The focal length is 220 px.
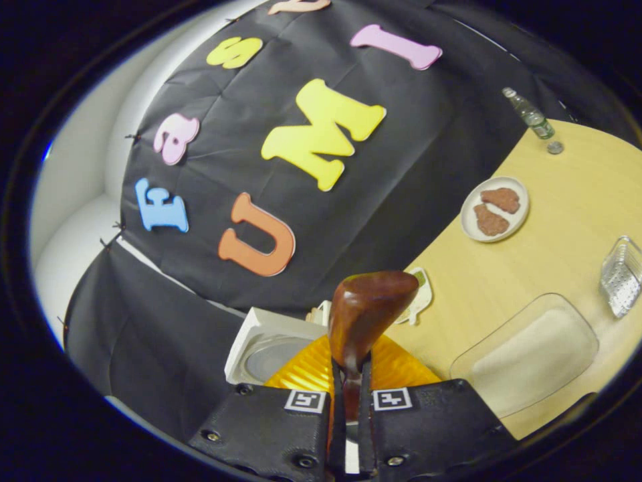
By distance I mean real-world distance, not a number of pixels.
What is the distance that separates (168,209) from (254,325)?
82.8 centimetres

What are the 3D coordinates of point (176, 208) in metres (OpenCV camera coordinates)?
(-0.633, -0.159, 0.768)

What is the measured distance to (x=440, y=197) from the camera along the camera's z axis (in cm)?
61.4

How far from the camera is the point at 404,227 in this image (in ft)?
2.27

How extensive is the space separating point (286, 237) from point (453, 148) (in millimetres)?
680

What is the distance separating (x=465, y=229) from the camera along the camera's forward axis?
0.47 metres

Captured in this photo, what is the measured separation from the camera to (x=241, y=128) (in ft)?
2.07

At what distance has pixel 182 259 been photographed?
0.80 meters

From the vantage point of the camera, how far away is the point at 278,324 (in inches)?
10.54

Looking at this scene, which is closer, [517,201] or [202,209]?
[517,201]

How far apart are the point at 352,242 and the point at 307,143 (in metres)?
0.41

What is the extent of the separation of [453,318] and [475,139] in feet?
2.04

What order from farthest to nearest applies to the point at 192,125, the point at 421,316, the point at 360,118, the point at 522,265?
1. the point at 192,125
2. the point at 360,118
3. the point at 421,316
4. the point at 522,265

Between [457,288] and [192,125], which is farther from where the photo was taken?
[192,125]

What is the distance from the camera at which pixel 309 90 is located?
0.54 metres

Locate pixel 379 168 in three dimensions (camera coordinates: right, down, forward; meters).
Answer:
(0.177, -0.259, 0.621)

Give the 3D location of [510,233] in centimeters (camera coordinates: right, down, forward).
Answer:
(40.9, -2.2, 33.4)

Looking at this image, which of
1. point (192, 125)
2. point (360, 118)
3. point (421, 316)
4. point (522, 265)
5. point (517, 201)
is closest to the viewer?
point (522, 265)

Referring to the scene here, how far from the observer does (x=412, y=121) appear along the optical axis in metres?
0.52

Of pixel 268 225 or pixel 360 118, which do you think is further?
pixel 268 225

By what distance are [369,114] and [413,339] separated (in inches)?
29.42

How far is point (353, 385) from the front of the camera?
0.257 feet

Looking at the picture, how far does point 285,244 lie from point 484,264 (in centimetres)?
65.3
